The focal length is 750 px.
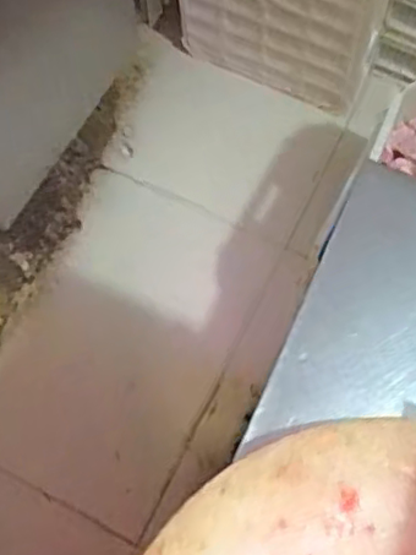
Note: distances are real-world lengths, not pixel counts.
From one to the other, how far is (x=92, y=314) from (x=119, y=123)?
434 mm

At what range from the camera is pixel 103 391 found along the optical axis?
1440mm

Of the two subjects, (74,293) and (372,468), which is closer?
(372,468)

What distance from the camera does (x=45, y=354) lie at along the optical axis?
57.28 inches

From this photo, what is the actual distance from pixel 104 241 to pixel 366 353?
3.253 ft

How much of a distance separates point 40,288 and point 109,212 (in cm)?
20.7

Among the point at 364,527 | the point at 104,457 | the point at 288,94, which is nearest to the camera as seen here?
the point at 364,527

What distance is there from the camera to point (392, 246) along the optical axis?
24.87 inches

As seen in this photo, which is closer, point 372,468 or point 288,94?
point 372,468

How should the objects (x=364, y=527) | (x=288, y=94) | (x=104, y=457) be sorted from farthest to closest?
(x=288, y=94), (x=104, y=457), (x=364, y=527)

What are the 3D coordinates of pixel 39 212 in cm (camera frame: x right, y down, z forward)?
(-34.2, -13.3, 154.1)

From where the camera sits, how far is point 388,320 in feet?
1.988

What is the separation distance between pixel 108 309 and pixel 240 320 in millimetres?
258

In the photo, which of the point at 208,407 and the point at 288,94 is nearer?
the point at 208,407

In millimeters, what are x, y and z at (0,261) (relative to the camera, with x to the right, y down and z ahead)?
(-397, -33, 1470)

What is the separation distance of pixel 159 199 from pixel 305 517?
3.614ft

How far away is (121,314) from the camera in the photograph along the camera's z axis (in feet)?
4.892

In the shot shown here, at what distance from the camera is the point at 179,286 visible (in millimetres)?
1490

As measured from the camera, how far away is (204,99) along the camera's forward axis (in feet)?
5.333

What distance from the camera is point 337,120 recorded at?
153.8 cm

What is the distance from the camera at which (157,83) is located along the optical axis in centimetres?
163.2

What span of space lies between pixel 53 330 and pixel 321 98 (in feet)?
2.332

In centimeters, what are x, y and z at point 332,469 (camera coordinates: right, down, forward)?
(8.6, 13.1, 53.4)
